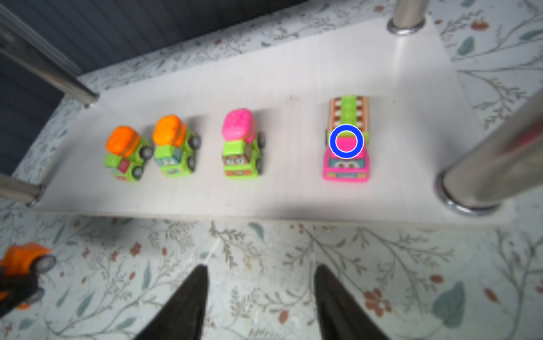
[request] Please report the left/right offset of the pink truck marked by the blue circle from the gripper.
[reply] Right 5.6 cm.
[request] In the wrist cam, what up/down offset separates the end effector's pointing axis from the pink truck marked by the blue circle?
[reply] Up 4.6 cm.
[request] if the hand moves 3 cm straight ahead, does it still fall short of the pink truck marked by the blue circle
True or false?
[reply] True.
